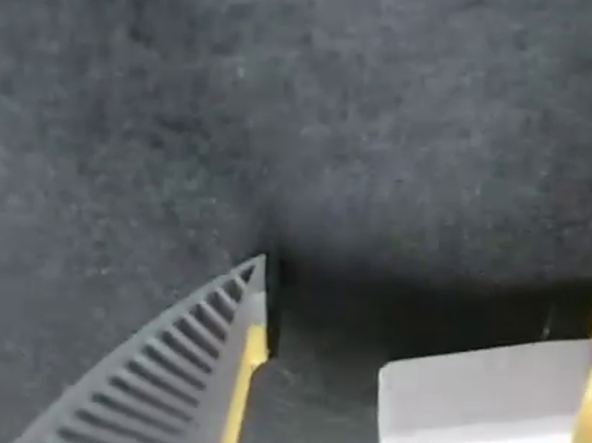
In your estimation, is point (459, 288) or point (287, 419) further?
point (287, 419)

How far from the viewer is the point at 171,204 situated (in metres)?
0.11

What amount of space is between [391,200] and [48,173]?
0.06m

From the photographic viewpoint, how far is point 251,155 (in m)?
0.10

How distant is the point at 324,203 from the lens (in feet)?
0.35

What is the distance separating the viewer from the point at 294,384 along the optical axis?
0.14 m

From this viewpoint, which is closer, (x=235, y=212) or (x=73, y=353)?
(x=235, y=212)

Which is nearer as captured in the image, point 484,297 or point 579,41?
point 579,41

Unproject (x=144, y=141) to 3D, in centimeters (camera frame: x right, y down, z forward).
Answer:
(-2.4, -1.3, 10.5)

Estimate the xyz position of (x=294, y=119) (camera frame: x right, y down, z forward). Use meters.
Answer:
(0.000, -0.015, 0.099)

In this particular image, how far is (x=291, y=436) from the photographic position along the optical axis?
147mm

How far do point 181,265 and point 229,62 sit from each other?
1.68 inches

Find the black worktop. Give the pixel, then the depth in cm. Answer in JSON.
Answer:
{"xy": [323, 54], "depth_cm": 9.1}

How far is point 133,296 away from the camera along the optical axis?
0.13 meters

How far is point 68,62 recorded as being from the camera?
0.10 m

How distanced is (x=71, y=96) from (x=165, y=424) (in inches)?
2.01

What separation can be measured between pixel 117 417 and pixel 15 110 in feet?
0.17

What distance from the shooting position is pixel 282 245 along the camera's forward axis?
4.52 inches
